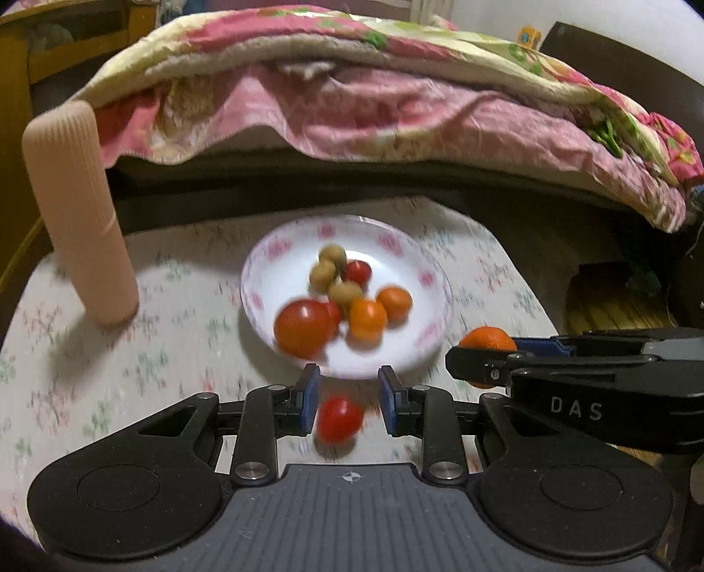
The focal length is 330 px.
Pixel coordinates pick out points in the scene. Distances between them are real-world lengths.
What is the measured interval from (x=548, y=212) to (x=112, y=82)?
0.626 metres

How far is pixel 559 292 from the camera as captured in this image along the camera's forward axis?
758 mm

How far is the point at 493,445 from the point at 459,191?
14.44 inches

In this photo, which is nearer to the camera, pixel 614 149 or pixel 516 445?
pixel 516 445

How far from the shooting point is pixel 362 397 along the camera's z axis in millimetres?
240

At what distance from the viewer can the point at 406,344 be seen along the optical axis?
0.864 ft

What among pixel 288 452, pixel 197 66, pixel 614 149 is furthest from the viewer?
pixel 614 149

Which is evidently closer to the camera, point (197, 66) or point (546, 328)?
point (197, 66)

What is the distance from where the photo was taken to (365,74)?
0.288 m

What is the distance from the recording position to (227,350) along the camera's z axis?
0.247m

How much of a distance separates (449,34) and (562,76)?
0.271 meters

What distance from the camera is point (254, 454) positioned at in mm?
66

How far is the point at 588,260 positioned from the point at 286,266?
27.12 inches

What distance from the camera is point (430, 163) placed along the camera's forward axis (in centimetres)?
36.6

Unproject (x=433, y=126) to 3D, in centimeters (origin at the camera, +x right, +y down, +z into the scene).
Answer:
(8.6, -17.9, 30.5)

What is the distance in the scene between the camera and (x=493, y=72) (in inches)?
13.48

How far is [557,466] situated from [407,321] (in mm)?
230

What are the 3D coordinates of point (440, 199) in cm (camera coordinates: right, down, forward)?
(10.9, -12.1, 38.2)

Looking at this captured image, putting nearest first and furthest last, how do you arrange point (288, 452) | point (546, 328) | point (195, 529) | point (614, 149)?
point (195, 529) < point (288, 452) < point (546, 328) < point (614, 149)

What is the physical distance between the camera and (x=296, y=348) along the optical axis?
21.5 centimetres

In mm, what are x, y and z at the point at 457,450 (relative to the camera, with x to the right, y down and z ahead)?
(24, 35, 66)

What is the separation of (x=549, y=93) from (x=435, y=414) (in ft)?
1.866

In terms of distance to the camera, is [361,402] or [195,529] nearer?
[195,529]
